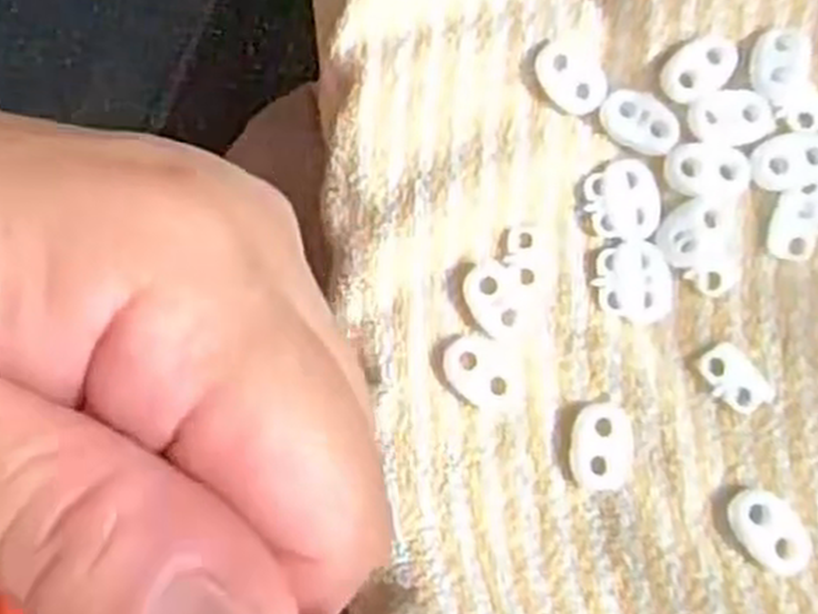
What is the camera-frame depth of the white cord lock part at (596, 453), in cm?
26.5
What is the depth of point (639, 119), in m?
0.28
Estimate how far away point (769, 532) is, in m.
0.26
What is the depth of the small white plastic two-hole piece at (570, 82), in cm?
28.2
